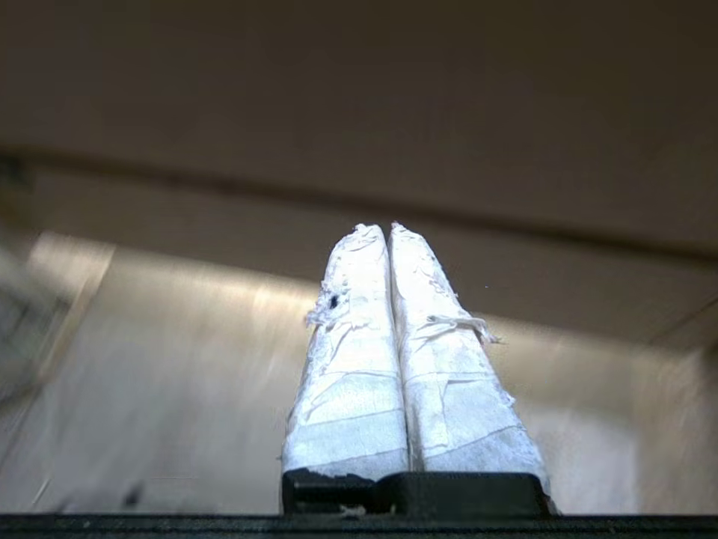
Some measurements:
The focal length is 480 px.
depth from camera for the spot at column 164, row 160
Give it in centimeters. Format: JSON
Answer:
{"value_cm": 53.3}
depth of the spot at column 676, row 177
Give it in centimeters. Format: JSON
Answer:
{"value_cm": 38.4}
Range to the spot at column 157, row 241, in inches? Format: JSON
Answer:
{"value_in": 28.9}
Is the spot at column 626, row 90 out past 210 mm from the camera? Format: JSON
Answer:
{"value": true}
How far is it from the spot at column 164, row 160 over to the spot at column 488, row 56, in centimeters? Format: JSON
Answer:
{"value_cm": 37.2}
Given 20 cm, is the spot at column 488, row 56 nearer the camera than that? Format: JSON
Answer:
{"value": false}
